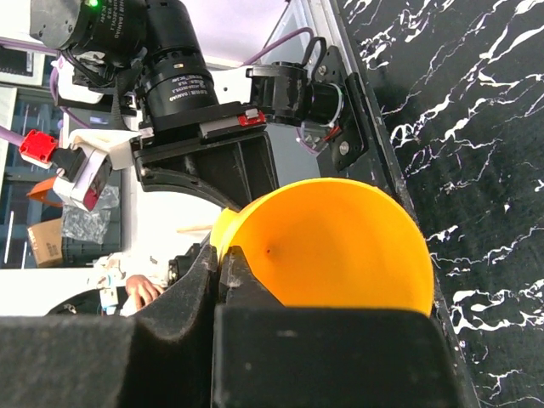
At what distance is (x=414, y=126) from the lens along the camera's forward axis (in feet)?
1.47

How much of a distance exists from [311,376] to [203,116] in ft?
0.83

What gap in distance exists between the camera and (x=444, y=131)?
412 millimetres

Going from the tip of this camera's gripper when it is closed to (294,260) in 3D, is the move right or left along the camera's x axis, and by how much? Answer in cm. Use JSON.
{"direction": "right", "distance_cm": 3.2}

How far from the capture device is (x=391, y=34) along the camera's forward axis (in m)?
0.49

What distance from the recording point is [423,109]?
43.7 cm

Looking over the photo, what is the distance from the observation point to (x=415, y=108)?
449 mm

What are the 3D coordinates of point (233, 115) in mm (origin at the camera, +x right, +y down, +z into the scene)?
(-29, -66, 273)

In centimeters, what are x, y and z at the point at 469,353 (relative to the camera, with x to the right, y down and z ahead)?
(19.3, 14.7, 37.4)

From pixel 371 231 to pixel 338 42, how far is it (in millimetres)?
496

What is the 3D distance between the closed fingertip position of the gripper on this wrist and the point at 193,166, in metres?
0.14

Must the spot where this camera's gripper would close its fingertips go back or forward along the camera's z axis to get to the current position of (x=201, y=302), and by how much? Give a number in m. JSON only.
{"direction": "back", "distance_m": 0.064}

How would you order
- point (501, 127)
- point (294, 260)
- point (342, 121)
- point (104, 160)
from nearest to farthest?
point (294, 260) < point (104, 160) < point (501, 127) < point (342, 121)

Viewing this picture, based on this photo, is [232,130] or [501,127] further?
[501,127]

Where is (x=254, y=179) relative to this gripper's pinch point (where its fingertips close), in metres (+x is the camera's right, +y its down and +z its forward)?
(0.006, -0.038, 0.140)

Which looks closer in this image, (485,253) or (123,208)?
(485,253)

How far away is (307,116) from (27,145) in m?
0.38

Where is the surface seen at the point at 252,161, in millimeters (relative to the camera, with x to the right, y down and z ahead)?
(-16, -34, 289)

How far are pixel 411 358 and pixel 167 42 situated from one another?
29.1 cm

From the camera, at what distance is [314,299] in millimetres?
194

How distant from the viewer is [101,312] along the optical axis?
1.12 metres

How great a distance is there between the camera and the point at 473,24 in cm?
38.5

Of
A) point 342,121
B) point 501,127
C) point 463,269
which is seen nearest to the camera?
point 501,127

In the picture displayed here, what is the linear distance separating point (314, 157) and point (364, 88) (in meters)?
0.15

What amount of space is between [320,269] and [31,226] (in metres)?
2.50

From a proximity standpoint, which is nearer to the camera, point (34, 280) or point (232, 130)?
point (232, 130)

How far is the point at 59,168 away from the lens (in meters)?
0.24
